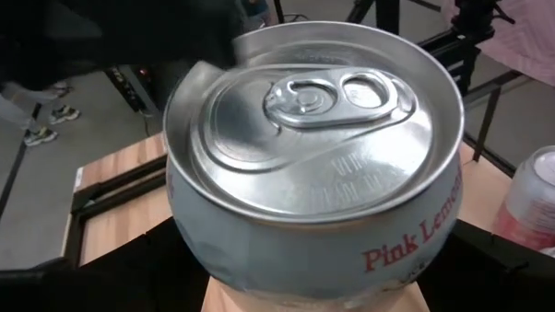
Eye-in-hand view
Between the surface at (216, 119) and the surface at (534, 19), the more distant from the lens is the surface at (534, 19).
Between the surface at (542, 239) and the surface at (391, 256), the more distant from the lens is the surface at (542, 239).
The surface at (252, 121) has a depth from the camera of 62 mm.
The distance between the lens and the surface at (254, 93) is 67 mm.
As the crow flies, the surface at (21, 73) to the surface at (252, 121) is 97 mm.
